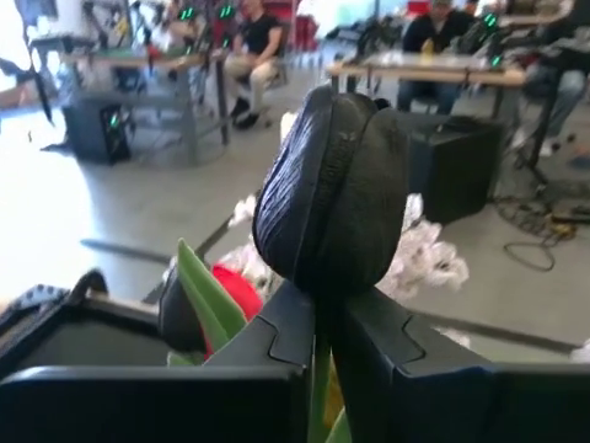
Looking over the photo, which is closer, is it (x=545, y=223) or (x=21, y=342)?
(x=21, y=342)

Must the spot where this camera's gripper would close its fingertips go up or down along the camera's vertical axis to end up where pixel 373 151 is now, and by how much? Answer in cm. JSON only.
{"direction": "up", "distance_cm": 3.3}

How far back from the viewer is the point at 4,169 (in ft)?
10.942

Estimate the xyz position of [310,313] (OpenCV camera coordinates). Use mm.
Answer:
(3, 18, 77)

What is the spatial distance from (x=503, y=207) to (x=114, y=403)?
3.066m

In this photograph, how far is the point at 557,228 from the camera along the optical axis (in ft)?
8.105

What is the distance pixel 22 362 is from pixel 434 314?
1679 mm

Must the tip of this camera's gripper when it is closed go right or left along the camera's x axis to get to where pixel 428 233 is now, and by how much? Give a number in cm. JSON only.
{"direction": "right", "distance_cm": 7.6}

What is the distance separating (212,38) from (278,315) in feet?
12.202

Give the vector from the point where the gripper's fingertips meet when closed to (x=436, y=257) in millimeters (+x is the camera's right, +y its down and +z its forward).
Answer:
(84, 6, 153)

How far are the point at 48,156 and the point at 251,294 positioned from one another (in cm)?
414.2

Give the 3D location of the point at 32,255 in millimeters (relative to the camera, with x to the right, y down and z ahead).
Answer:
(-1487, 192, 2233)

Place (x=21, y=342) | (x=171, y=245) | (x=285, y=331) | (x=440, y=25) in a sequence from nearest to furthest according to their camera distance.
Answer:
1. (x=285, y=331)
2. (x=21, y=342)
3. (x=171, y=245)
4. (x=440, y=25)

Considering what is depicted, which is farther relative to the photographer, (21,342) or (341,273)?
(21,342)

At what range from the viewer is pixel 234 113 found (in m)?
4.126

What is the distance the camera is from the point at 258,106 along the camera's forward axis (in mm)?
4125

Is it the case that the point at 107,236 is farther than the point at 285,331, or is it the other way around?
the point at 107,236

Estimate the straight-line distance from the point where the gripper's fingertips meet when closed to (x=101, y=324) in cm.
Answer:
57.0

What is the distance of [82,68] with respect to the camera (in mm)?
3397

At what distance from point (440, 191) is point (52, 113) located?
389.7cm

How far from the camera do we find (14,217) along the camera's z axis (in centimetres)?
261.9

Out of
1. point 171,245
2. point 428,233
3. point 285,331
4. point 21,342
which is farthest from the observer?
point 171,245

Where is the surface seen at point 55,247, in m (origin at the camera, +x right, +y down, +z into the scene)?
(-1.389, 0.154, 2.294)

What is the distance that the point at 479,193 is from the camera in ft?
8.567

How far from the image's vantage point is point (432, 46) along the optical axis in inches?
112.61

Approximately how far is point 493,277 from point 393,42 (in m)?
2.140

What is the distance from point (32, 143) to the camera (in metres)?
3.818
